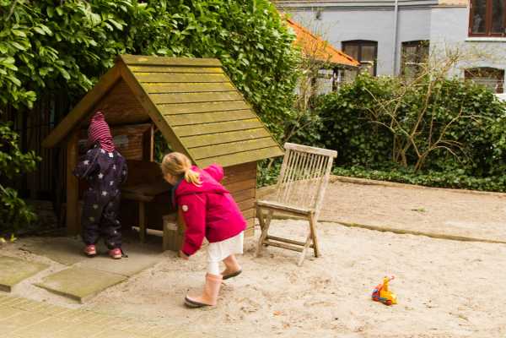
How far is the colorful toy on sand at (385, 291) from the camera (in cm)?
594.1
